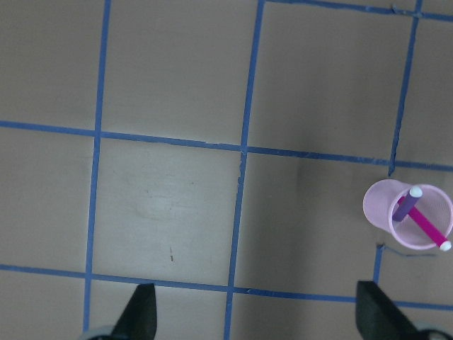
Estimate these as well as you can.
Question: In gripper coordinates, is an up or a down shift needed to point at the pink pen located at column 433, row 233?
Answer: down

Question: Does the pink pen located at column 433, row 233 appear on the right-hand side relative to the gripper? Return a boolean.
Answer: true

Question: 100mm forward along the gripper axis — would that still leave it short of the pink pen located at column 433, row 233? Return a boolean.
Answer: true

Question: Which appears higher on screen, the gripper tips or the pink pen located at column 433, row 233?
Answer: the pink pen located at column 433, row 233

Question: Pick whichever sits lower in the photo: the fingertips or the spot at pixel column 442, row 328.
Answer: the spot at pixel column 442, row 328

